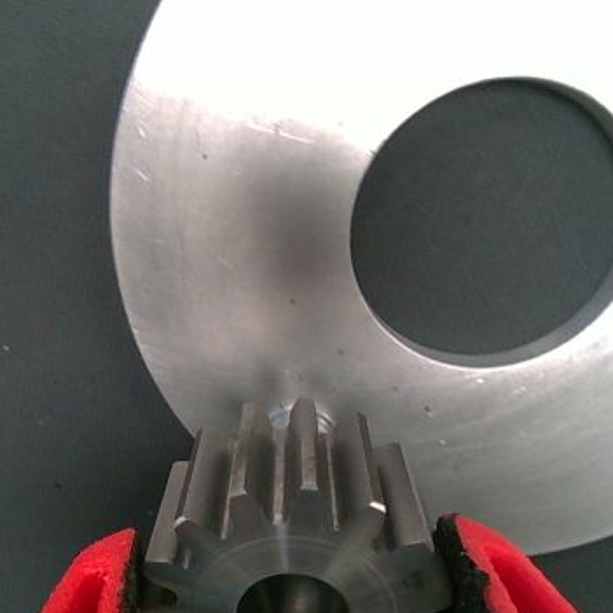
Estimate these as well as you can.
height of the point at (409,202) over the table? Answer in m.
0.000
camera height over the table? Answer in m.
0.128
